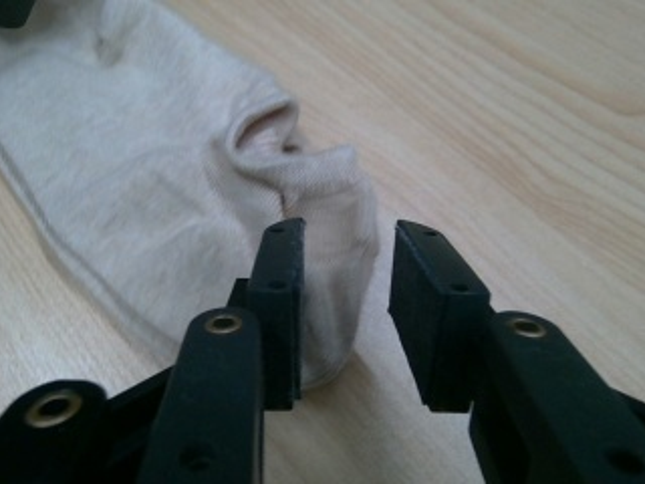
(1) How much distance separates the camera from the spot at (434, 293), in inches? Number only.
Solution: 2.8
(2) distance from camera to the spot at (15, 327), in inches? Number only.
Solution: 4.8
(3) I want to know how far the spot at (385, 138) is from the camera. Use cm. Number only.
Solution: 16.6
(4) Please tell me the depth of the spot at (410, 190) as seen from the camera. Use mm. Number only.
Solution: 154
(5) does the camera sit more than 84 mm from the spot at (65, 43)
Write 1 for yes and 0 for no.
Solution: 1
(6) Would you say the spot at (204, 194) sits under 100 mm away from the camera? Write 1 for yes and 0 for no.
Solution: 0
